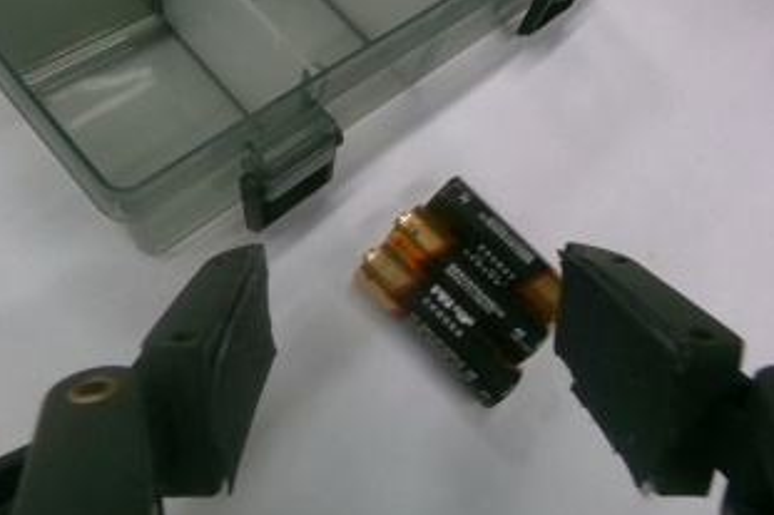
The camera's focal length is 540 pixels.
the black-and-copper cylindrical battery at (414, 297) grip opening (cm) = 1.3
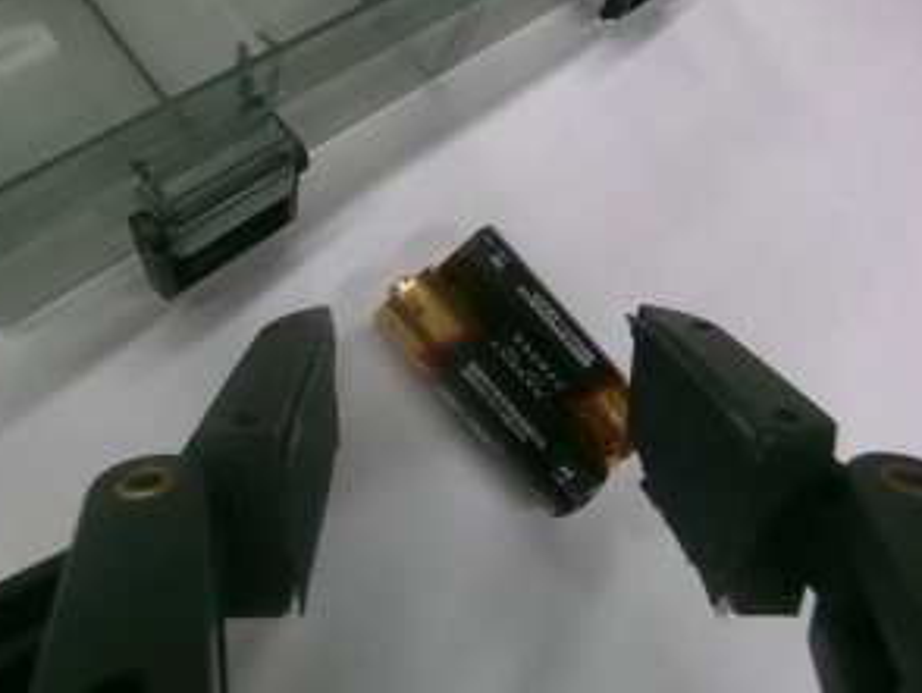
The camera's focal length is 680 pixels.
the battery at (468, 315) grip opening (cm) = 2.7
